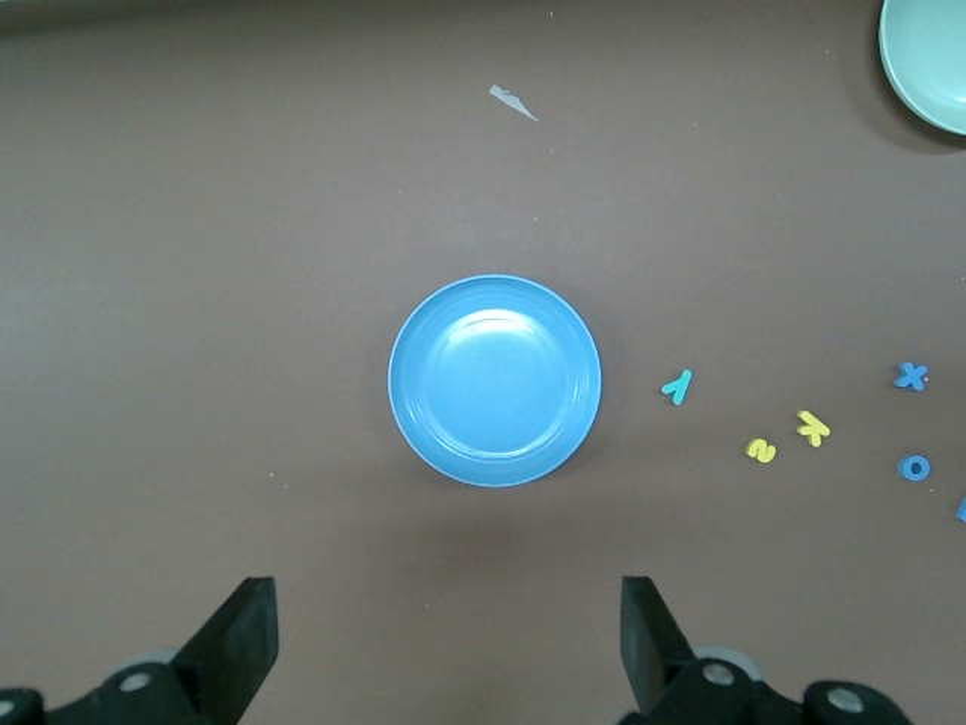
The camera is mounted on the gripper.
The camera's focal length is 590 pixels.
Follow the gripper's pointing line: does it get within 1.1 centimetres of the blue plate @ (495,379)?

Nope.

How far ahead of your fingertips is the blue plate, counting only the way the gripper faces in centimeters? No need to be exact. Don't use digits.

Forty centimetres.

